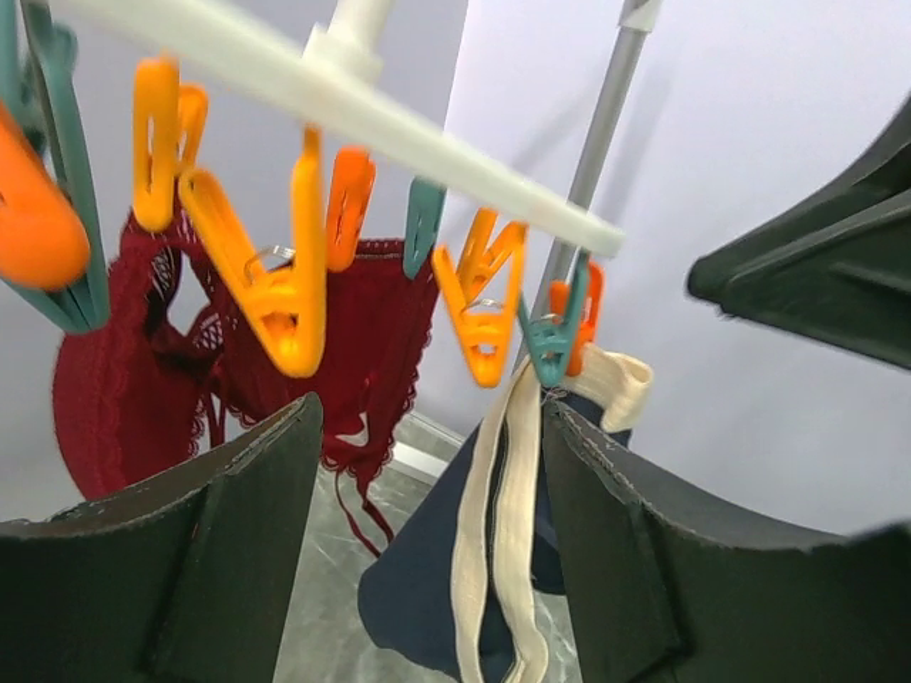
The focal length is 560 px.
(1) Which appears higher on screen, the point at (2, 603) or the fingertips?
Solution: the fingertips
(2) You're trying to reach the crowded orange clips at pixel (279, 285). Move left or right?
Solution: left
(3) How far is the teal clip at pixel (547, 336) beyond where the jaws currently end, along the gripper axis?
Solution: 3 inches
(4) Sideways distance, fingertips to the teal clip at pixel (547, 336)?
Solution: 2 inches right
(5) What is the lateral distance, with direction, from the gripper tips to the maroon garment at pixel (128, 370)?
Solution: 6 inches left
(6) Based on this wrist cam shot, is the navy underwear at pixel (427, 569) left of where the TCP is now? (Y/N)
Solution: Y
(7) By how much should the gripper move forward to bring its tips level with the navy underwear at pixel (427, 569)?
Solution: 1 inch
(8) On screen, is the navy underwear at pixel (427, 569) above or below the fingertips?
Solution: below
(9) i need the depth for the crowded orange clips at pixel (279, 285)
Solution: 5 inches
